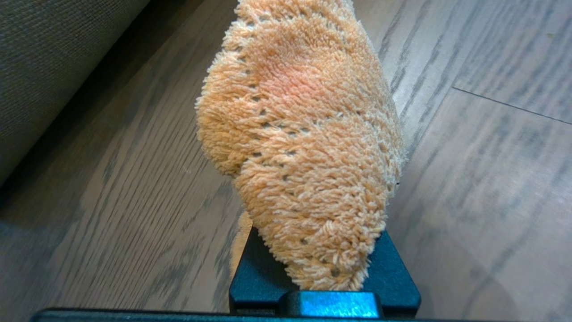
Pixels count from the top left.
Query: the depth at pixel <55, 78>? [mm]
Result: around 242 mm
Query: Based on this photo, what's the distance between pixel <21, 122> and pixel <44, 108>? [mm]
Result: around 22 mm
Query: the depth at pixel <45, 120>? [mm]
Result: around 264 mm
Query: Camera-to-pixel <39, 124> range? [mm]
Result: around 262 mm
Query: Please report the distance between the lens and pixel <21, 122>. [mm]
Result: around 250 mm
